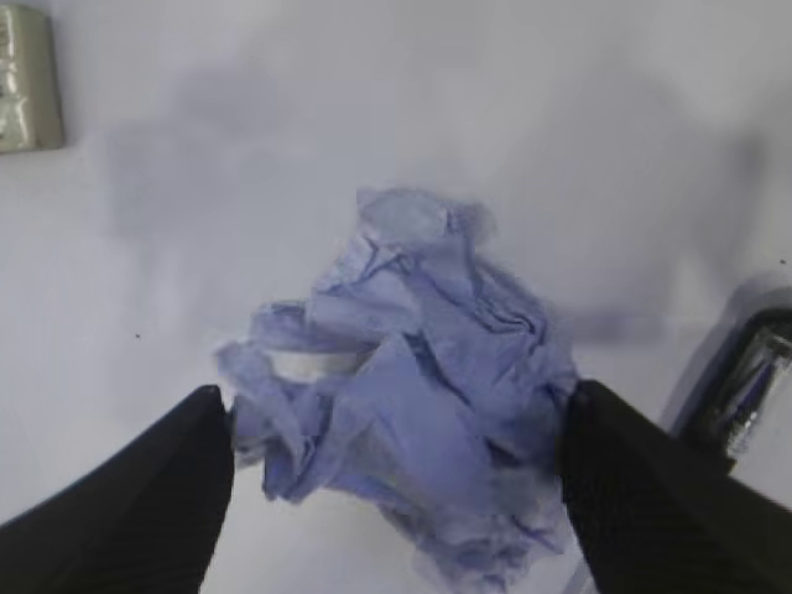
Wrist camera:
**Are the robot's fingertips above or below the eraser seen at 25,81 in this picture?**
below

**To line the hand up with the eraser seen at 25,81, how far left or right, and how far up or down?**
left: 8.1 cm, then up: 5.6 cm

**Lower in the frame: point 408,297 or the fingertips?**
the fingertips

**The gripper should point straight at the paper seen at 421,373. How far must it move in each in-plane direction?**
right: 0.5 cm, then up: 0.9 cm

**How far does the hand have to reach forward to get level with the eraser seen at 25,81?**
4.4 cm

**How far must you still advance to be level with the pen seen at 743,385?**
1.6 cm

